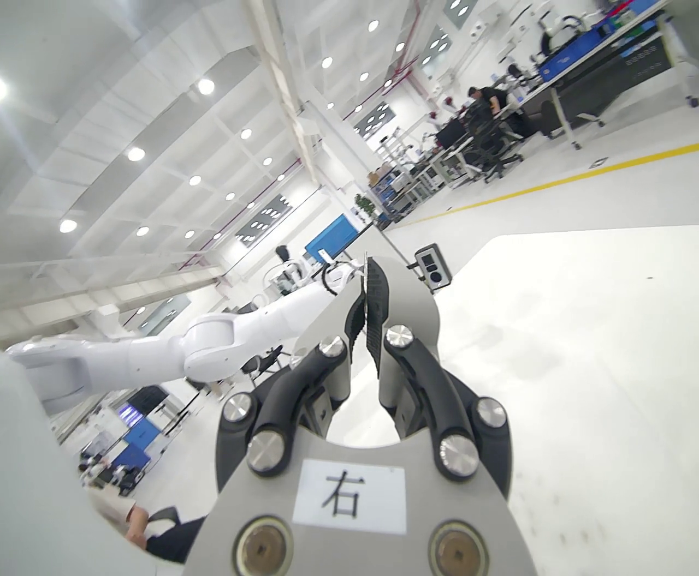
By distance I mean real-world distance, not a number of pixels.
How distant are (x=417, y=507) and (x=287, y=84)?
4754mm

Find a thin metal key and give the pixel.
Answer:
[365,269]

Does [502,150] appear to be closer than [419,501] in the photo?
No

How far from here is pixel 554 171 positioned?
253.8 centimetres

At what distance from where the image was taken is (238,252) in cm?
627.3

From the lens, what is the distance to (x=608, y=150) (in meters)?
2.03

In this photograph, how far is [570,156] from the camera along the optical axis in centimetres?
250.7

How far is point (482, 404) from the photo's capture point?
0.234ft

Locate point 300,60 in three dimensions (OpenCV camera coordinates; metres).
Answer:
(-0.820, -3.389, 4.049)

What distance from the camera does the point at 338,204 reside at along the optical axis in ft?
20.94

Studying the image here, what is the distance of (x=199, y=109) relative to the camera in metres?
3.50

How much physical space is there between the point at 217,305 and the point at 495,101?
6.44 meters

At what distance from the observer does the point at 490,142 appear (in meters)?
4.01

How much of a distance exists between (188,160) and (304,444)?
515.5 cm

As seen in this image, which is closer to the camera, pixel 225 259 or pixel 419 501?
pixel 419 501

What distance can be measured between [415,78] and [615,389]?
7631 millimetres

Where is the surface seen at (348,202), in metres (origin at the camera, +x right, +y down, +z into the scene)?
(-0.064, -1.699, 6.267)

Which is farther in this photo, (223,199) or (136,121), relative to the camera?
(223,199)
